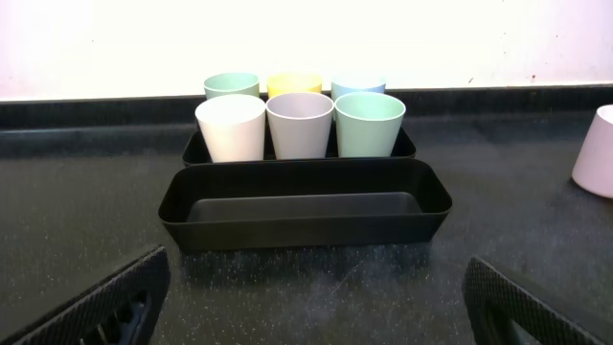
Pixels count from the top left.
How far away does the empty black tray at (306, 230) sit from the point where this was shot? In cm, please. 27.1
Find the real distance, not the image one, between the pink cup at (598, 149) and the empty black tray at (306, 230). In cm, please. 33.3
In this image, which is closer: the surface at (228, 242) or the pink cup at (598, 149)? surface at (228, 242)
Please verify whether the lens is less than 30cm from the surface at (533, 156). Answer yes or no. no
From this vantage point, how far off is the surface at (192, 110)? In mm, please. 468
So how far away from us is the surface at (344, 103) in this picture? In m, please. 0.369
